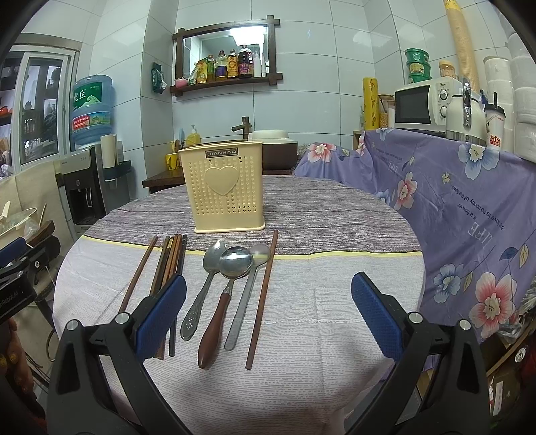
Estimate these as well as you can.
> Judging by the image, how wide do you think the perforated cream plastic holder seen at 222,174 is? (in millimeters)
Close to 132 mm.
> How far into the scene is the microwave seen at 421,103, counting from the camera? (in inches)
About 25.1 in.
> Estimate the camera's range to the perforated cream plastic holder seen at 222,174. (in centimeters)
Around 32.7 cm.
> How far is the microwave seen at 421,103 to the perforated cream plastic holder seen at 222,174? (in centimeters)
94.4 cm or so.
